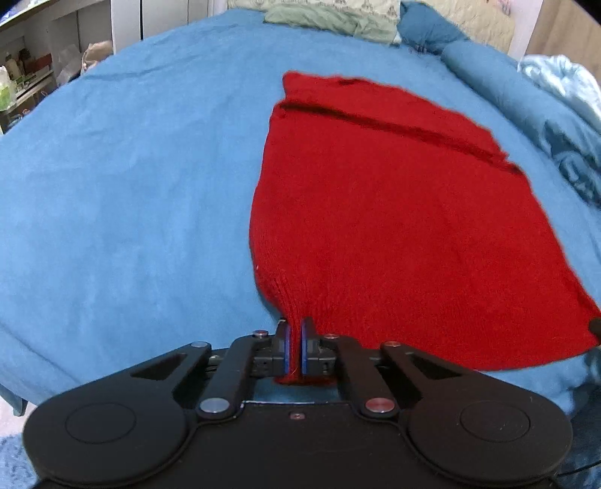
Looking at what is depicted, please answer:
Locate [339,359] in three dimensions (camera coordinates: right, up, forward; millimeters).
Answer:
(14, -33, 91)

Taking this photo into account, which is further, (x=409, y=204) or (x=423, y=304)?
(x=409, y=204)

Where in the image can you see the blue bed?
[131,180]

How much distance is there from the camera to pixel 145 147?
26.7 centimetres

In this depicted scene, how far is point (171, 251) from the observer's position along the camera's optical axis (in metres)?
0.20

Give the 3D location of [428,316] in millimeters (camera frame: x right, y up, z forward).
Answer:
(101, -43, 201)

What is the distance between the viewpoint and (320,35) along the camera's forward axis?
34.79 inches

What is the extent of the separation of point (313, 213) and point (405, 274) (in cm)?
9.6

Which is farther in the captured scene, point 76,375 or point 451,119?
point 451,119

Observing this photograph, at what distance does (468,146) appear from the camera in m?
0.41

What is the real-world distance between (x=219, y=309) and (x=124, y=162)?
0.687ft

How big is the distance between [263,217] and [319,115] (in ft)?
0.75

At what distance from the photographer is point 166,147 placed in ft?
0.89

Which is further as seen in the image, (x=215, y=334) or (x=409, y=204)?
(x=409, y=204)

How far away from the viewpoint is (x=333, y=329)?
181mm

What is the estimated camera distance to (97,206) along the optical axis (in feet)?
0.69

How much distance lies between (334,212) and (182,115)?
0.835 ft

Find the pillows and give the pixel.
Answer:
(338,14)

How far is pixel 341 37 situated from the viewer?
944 mm
